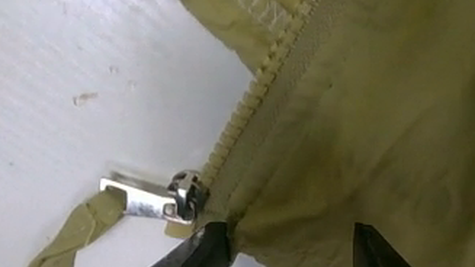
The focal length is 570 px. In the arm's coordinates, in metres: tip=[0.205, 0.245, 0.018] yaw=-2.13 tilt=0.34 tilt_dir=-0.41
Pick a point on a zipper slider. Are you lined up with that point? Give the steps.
Zipper slider: at (179, 195)
Where the gripper would land: (288, 234)
Error right in the image ≈ -0.028 m
Error up in the image ≈ 0.009 m
Image right, in the arm's axes = (cos(yaw), sin(yaw)) = (cos(-2.13), sin(-2.13)) = (-0.531, -0.848)
Image up, in the arm's axes = (-sin(yaw), cos(yaw)) = (0.848, -0.531)
Move = error right × image right + error up × image up = -0.028 × (-0.531, -0.848) + 0.009 × (0.848, -0.531) = (0.022, 0.019) m
New position = tip + move = (0.205, 0.245) + (0.022, 0.019) = (0.227, 0.264) m
Distance to move = √(0.022² + 0.019²) = 0.029 m
Lined up (within 0.02 m)? 0.029 ≥ 0.02, so no
